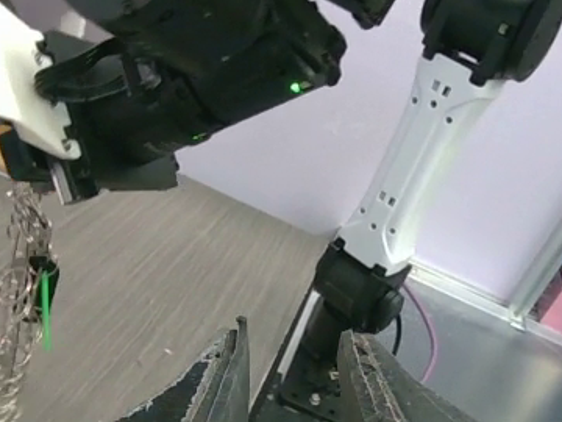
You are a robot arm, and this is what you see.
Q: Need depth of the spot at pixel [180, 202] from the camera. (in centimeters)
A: roughly 84.9 centimeters
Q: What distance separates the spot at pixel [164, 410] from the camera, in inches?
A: roughly 3.7 inches
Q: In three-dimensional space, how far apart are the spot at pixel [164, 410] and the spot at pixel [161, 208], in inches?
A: roughly 29.1 inches
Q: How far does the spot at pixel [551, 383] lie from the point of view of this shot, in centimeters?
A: roughly 76.8 centimeters
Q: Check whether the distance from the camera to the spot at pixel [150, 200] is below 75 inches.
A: yep
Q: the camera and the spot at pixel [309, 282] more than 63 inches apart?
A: nope
